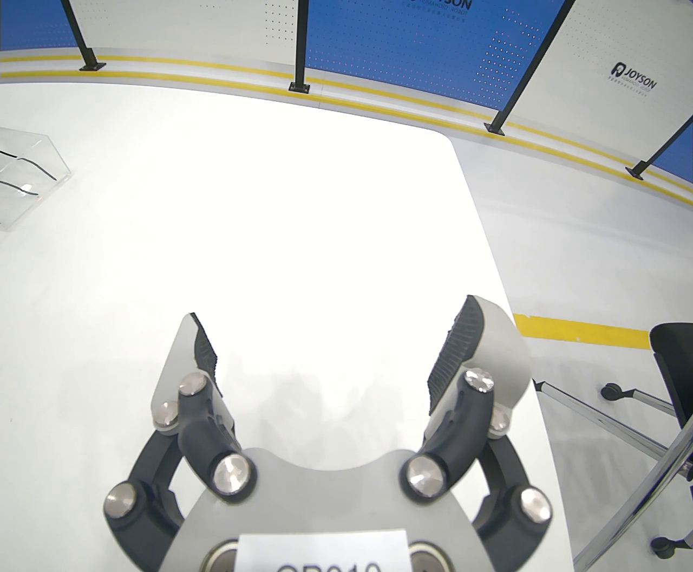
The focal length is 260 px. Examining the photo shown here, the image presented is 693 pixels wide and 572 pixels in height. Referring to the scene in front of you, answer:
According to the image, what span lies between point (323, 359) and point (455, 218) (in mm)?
228

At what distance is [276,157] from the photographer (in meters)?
0.32

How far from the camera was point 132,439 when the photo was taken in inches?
6.07

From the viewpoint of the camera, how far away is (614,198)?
1767 millimetres

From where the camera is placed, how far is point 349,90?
169.3cm

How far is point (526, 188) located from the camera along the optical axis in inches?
63.36

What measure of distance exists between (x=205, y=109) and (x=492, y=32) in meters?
1.93

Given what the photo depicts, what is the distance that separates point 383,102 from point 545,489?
6.882ft

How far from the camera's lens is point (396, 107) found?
171.3cm

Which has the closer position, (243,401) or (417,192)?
(243,401)

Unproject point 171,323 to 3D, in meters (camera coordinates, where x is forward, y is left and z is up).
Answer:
(0.195, 0.122, -0.025)

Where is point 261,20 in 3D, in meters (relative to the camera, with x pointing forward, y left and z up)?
(1.336, 0.416, 1.507)

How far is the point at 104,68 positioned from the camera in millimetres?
1453

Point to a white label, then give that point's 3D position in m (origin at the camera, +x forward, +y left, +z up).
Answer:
(325,550), at (0.048, 0.002, -0.048)

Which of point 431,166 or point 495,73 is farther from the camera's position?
point 495,73

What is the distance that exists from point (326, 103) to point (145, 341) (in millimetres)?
1878

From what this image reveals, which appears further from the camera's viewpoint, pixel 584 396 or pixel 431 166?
pixel 584 396

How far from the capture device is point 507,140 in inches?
74.06
